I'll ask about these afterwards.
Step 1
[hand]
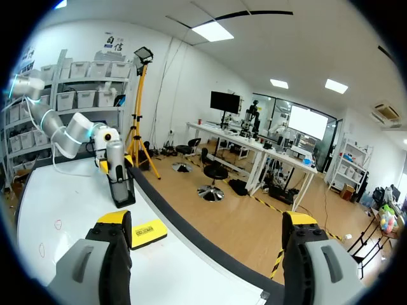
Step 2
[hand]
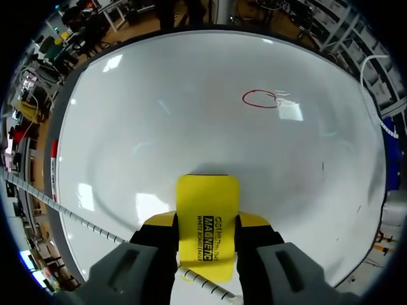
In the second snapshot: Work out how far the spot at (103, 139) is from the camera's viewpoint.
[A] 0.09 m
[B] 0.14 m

B

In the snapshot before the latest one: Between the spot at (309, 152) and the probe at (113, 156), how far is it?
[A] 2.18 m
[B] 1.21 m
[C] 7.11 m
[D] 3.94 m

A

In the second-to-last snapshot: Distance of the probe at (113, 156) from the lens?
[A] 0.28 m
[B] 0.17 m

A

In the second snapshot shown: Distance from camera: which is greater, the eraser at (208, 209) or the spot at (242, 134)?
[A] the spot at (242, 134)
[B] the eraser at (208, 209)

A

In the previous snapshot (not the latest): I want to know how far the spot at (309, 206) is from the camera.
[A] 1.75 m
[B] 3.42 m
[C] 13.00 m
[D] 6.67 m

A

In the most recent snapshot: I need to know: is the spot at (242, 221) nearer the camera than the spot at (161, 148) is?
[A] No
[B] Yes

B

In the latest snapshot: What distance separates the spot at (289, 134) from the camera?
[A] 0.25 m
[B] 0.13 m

B

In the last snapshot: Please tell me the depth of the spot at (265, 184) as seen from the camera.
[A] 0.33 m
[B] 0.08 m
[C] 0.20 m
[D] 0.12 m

D

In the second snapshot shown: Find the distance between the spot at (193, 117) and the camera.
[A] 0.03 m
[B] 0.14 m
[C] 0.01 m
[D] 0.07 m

B

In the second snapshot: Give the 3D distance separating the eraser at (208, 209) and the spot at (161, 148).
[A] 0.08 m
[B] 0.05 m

A

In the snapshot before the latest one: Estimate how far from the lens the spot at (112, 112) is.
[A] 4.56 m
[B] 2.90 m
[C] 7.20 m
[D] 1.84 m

D

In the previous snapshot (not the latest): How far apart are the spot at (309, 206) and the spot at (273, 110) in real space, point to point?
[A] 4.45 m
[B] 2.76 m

A

